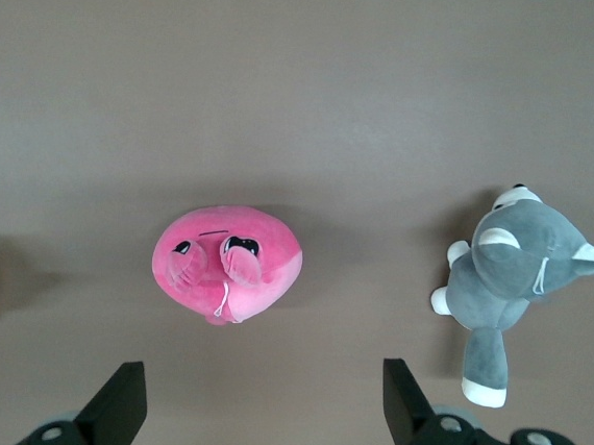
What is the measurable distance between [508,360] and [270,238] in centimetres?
42.1

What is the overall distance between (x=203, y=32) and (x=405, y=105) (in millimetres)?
298

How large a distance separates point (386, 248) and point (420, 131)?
17.2 centimetres

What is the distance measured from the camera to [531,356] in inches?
24.01

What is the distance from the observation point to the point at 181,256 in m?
0.402

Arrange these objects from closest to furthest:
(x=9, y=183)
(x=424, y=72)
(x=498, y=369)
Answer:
(x=498, y=369) < (x=424, y=72) < (x=9, y=183)

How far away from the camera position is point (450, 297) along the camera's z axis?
554 millimetres

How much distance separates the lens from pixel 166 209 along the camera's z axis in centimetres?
58.9

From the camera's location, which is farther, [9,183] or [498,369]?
[9,183]

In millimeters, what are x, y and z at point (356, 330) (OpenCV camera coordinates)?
(90, 164, 611)

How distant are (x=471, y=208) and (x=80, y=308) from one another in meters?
0.605

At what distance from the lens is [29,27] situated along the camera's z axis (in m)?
0.556

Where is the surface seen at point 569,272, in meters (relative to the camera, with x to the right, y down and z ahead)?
(0.297, 0.054, 0.440)

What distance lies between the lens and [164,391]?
24.97 inches

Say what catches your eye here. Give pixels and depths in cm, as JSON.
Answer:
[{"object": "grey-and-white husky", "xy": [509, 271], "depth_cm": 44.6}, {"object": "pink toy", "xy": [229, 262], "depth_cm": 40.9}]

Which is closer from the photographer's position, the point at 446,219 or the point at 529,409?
the point at 446,219

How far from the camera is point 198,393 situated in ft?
2.078

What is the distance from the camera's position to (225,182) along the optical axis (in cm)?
58.2
